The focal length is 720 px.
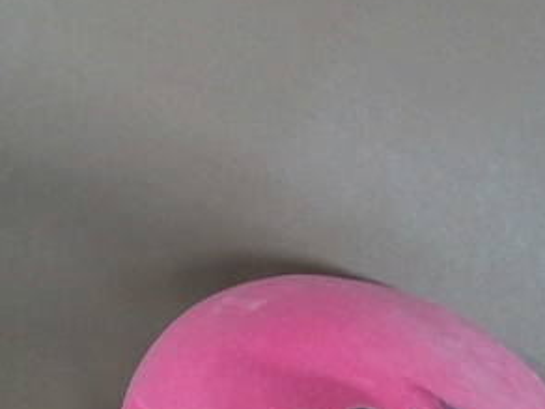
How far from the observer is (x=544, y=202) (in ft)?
0.989

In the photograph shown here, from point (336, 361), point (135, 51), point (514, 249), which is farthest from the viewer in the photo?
point (135, 51)

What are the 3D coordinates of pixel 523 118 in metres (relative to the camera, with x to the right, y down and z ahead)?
(0.106, -0.036, 0.303)

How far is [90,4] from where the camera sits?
327 millimetres

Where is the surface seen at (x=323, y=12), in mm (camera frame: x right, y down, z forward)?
(22, -80, 315)

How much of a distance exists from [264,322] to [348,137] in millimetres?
105

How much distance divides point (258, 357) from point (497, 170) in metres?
0.141

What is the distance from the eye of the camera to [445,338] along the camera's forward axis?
268 mm

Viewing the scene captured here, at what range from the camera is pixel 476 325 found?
0.994 feet

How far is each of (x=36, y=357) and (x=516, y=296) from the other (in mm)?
214

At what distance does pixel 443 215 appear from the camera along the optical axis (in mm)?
306

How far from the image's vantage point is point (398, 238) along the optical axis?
12.14 inches

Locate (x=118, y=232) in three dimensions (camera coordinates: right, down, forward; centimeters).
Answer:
(-6.7, 1.3, 32.3)

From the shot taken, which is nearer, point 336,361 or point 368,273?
point 336,361

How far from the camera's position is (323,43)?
0.314 metres

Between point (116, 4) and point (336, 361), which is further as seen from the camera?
point (116, 4)

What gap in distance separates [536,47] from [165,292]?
19.0 centimetres

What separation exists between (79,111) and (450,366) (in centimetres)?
19.2

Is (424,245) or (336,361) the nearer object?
(336,361)

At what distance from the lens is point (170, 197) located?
1.052 feet

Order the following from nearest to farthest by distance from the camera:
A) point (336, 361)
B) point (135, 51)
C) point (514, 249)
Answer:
point (336, 361) < point (514, 249) < point (135, 51)

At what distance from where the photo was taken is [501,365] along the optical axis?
0.918 ft

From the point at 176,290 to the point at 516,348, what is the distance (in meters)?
0.150
